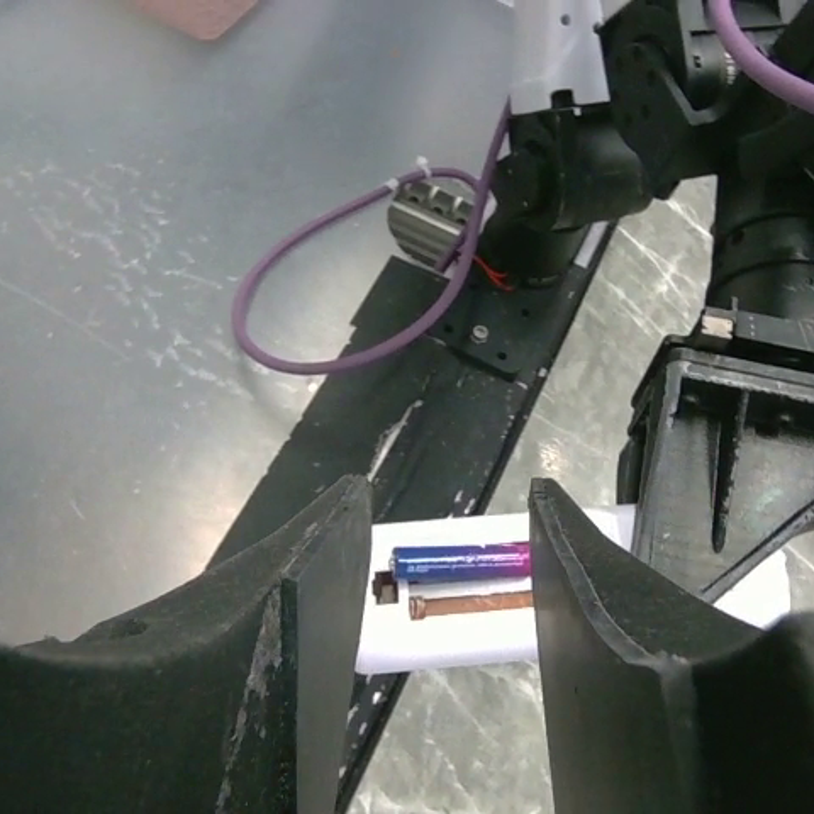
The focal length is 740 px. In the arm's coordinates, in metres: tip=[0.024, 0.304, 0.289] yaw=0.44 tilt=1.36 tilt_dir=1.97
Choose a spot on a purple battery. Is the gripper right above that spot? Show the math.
Purple battery: at (423, 563)
Where the gripper would land: (401, 587)
Offset right in the picture ~ 0.006 m
Offset up in the picture ~ 0.006 m
Picture right, in the arm's axes = (cos(yaw), sin(yaw)) = (cos(0.44), sin(0.44)) = (0.905, 0.426)
Picture up, in the arm's axes = (-sin(yaw), cos(yaw)) = (-0.426, 0.905)
Move = offset right * picture right + offset up * picture up = 0.006 * (0.905, 0.426) + 0.006 * (-0.426, 0.905) = (0.003, 0.008) m
Goal = tip + move = (0.024, 0.304) + (0.003, 0.008) = (0.027, 0.312) m
Distance to move = sqrt(0.003**2 + 0.008**2) = 0.009 m
Lined up (within 0.02 m)? 0.009 < 0.02, so yes
